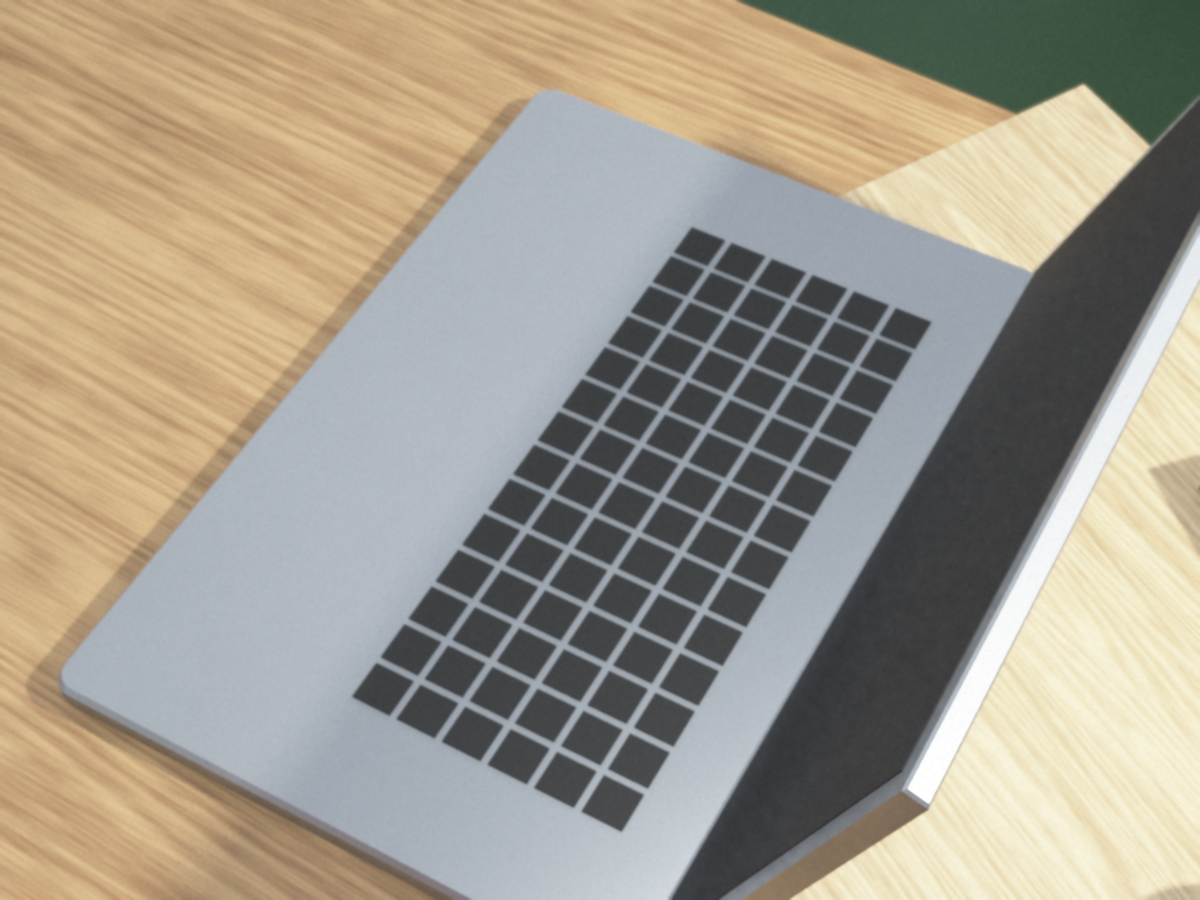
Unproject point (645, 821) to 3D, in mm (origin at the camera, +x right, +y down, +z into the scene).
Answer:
(16, 128, 722)

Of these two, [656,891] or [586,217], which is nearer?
[656,891]

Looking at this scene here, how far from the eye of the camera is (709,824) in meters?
0.72

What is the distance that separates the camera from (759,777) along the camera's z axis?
2.258 feet

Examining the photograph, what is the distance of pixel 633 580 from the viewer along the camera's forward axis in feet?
2.57

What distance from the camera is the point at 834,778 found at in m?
0.58

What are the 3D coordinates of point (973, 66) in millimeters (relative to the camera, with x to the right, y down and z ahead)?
(396, -407, 2214)

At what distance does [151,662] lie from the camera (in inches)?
30.03

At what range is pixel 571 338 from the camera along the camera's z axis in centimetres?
85.4

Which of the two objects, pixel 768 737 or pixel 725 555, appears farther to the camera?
pixel 725 555

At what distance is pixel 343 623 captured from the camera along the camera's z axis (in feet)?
2.53

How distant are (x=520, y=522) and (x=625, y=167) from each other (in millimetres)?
195

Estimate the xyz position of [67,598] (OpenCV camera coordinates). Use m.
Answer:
(-0.203, 0.057, 0.797)

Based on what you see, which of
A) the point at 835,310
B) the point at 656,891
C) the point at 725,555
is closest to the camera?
the point at 656,891

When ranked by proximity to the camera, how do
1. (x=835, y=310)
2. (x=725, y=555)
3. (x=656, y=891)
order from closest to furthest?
1. (x=656, y=891)
2. (x=725, y=555)
3. (x=835, y=310)

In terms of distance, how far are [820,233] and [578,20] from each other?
0.18 meters

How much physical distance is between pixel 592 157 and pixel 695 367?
5.00 inches

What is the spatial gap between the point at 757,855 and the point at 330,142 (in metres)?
0.46

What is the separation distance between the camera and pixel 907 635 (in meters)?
0.61

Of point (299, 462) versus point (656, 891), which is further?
point (299, 462)

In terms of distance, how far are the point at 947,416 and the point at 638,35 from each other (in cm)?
26.9

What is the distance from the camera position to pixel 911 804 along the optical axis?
502mm

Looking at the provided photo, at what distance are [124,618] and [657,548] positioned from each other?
0.20m
